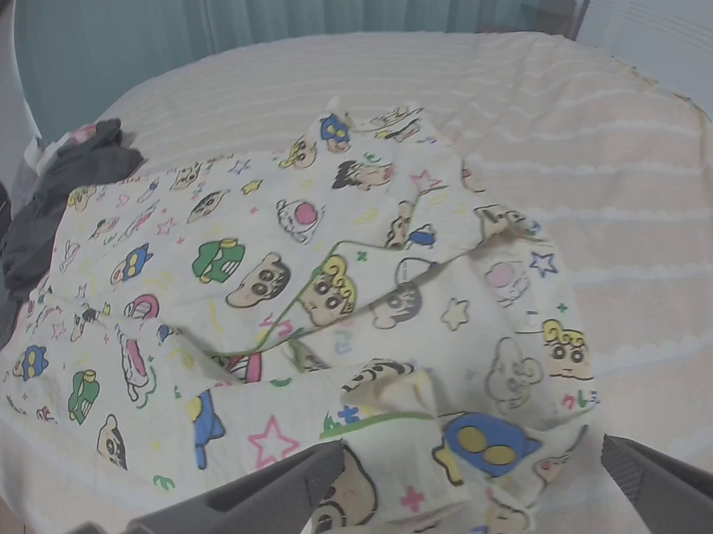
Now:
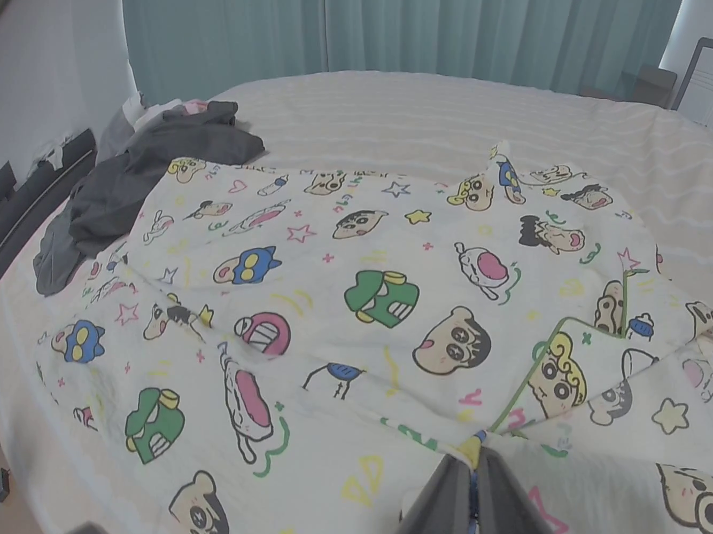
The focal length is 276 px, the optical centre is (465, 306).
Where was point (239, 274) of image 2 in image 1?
[126, 273]
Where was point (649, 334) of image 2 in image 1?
[430, 242]
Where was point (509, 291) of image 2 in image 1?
[314, 231]
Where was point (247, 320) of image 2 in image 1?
[131, 304]
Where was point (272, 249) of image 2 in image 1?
[146, 246]
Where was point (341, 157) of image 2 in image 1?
[203, 148]
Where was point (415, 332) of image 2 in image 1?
[236, 281]
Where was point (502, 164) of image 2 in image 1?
[325, 120]
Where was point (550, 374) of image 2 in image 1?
[322, 291]
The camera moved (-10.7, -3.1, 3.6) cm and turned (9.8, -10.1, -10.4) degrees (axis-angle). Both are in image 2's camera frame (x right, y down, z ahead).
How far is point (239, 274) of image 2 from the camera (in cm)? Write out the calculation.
In image 1: (126, 273)
Lens distortion: too large to triangulate
Depth by eye ≈ 17.9 cm
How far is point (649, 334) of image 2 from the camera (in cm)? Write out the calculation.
In image 1: (430, 242)
Lens distortion: too large to triangulate
Depth by eye ≈ 16.4 cm
